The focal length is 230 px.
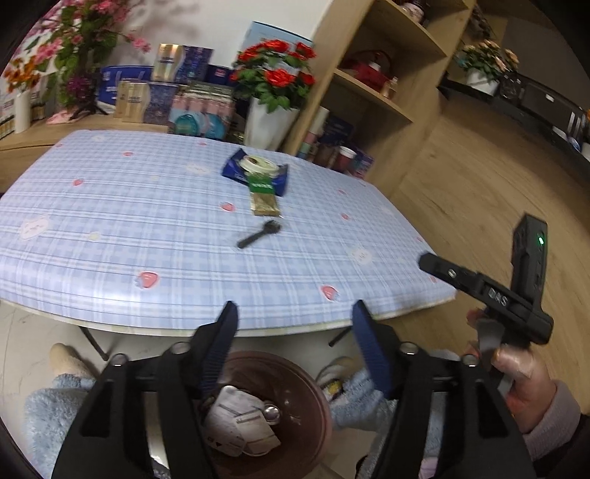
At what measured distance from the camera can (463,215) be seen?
0.667 m

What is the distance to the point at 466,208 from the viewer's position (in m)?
0.656

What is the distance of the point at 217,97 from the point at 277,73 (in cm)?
27.0

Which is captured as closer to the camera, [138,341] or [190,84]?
[138,341]

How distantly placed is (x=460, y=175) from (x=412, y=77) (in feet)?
1.618

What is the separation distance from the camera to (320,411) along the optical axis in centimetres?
33.6

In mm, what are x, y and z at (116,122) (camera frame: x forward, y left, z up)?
(581, 687, 477)

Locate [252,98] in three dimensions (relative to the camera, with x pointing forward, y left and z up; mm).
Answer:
(636, 137, 487)

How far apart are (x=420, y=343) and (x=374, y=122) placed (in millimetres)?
1033

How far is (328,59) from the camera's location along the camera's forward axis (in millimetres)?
565

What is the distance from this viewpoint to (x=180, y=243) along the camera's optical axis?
0.295 meters

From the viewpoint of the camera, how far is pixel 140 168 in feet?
1.257

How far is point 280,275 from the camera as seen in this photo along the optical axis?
329 millimetres

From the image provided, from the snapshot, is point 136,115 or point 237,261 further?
point 136,115

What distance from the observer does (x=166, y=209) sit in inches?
13.02

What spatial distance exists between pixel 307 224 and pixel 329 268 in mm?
120

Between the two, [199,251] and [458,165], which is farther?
[458,165]
